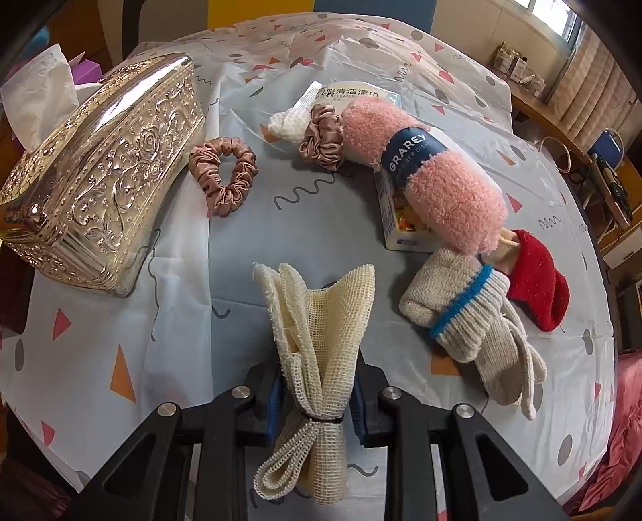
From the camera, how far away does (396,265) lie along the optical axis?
0.153 metres

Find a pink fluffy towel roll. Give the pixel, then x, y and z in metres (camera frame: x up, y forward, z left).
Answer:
(425, 172), at (0.057, 0.112, -0.058)

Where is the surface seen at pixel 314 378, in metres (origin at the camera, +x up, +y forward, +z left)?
(-0.036, 0.085, 0.000)

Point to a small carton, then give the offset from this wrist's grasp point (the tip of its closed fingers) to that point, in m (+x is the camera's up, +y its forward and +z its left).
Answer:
(391,224), offset (0.071, 0.017, -0.047)

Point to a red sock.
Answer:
[537,280]

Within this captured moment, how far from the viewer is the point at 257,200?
0.167 meters

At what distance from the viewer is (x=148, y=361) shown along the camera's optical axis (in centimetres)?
10.5

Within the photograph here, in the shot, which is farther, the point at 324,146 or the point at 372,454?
the point at 324,146

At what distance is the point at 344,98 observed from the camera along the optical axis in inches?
7.09

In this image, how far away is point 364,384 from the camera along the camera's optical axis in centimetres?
8.4

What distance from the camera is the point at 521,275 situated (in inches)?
5.00

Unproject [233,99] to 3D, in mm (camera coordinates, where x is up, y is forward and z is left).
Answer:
(201, 210, 91)

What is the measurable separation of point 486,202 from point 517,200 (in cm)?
17.7

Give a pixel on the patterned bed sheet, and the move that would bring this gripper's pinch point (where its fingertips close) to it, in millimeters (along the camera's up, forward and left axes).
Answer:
(321,224), offset (74, 33, -3)

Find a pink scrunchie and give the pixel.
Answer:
(224,174)

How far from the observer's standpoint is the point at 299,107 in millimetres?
194

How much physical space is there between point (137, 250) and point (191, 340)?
7.3 centimetres

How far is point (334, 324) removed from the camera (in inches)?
3.86

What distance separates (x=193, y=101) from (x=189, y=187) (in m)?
0.077

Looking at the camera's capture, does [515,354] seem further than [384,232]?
No

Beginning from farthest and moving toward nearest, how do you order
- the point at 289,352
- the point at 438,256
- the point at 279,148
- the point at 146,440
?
the point at 279,148 → the point at 438,256 → the point at 289,352 → the point at 146,440

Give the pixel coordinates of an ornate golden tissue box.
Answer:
(100, 172)

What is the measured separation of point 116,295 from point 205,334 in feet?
0.256
